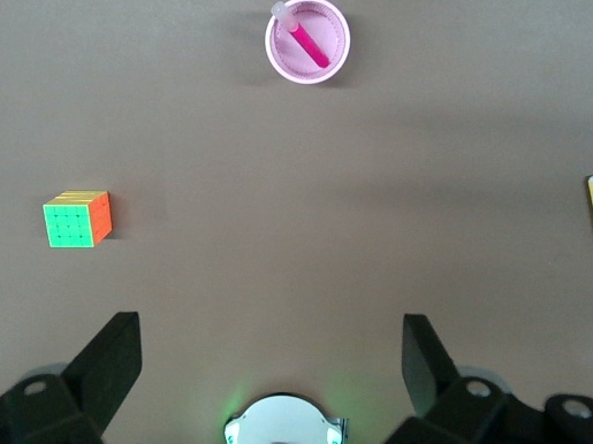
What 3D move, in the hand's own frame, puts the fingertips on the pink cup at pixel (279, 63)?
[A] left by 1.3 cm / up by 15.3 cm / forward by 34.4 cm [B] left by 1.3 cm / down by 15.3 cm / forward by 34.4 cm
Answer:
[A] left by 1.3 cm / up by 15.3 cm / forward by 34.4 cm
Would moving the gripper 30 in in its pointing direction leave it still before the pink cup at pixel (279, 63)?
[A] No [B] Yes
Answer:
[A] No
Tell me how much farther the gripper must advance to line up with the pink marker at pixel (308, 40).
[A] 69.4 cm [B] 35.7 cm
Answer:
[B] 35.7 cm
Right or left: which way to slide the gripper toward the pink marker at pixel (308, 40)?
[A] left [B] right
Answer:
[B] right
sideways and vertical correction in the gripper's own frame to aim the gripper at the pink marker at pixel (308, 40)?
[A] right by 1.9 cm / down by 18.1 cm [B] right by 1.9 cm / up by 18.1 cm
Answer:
[B] right by 1.9 cm / up by 18.1 cm
